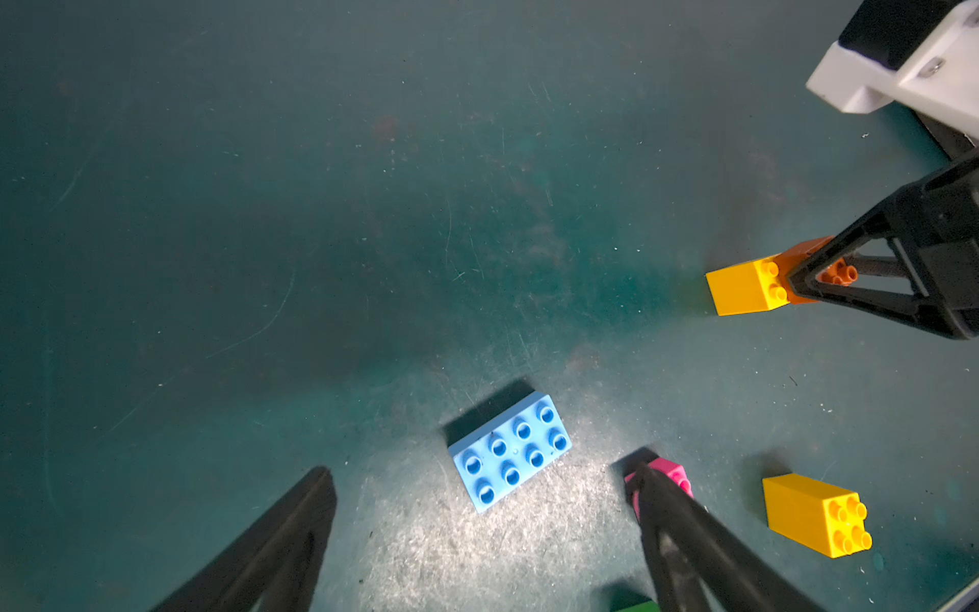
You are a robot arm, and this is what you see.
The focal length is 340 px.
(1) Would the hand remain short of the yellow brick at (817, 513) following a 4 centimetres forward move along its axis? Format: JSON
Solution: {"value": true}
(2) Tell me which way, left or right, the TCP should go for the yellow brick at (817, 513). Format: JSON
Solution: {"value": "right"}
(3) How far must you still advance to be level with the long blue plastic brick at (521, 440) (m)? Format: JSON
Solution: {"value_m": 0.070}
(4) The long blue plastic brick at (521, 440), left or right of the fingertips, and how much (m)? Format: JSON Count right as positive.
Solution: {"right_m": 0.020}
